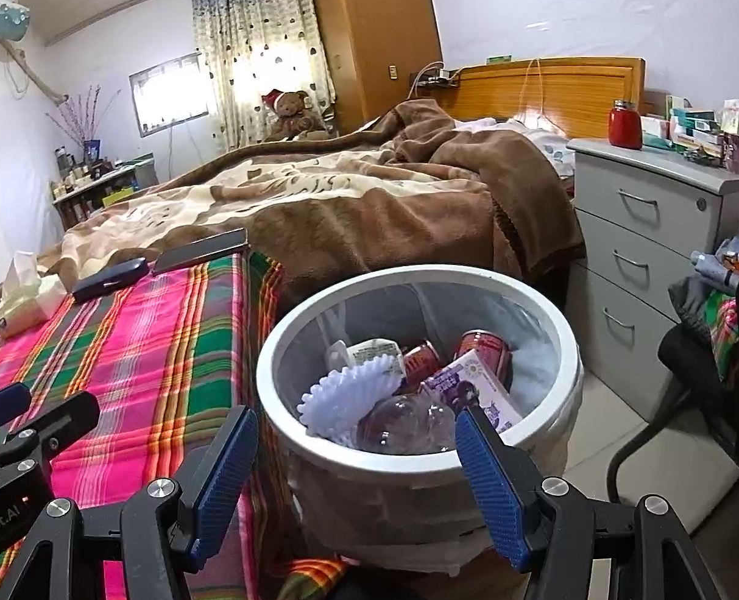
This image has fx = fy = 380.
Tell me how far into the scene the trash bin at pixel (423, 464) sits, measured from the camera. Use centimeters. 17.6
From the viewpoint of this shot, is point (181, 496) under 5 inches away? yes
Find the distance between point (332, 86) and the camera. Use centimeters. 235.6
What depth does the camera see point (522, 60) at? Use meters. 1.265
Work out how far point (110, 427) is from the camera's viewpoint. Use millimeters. 231
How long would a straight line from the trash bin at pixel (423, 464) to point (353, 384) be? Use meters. 0.063
